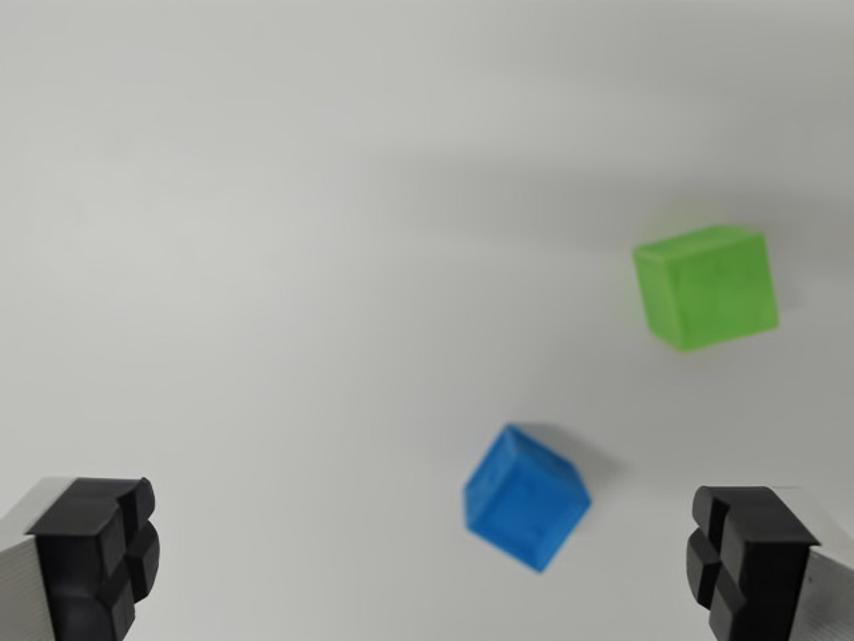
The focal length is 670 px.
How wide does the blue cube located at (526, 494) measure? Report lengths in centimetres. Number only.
6.8
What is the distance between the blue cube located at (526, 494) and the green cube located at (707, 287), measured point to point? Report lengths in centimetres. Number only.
15.4
